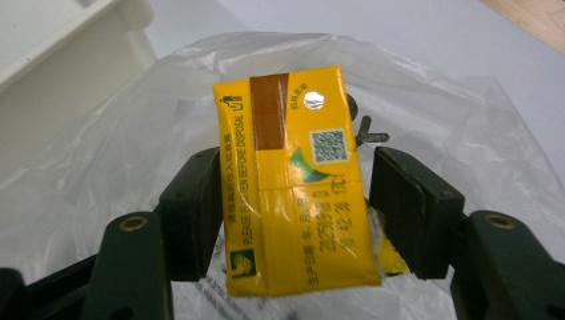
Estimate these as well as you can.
Subtracting the depth of the carton seen at (287, 146) from that of the spot at pixel (351, 291) gives three inches.
The camera is separated from the bag seen at (132, 134) by seven inches.
The depth gap between the spot at pixel (355, 279) and the farther spot at pixel (555, 230) is four inches.
The spot at pixel (257, 252) and the spot at pixel (92, 34) differ in depth, and the closer of them is the spot at pixel (257, 252).
The depth of the spot at pixel (237, 210) is three inches.
The spot at pixel (280, 246) is at a depth of three inches.
The Euclidean distance from the bag seen at (132, 134) to the carton seen at (287, 146) measures five inches.
